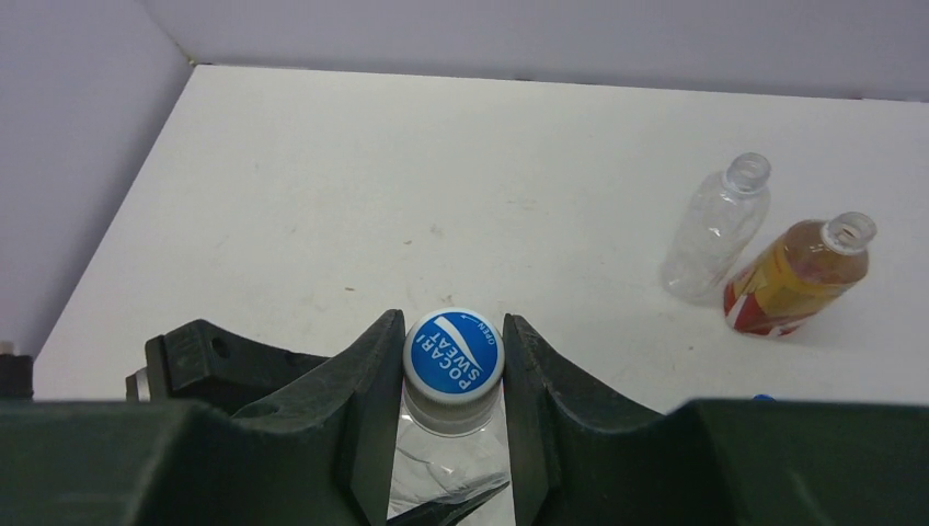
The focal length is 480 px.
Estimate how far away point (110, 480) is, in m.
0.031
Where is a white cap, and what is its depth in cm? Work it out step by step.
Pixel: (452, 347)
Edge pixels: (453, 308), (453, 435)
Size in the image = 435 - 308 = 127 px
True size: about 3.9 cm
Distance = focal length * true size / size in the image = 480 * 3.9 / 127 = 14.7 cm
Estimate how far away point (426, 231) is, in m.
0.608
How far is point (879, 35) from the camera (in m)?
0.533
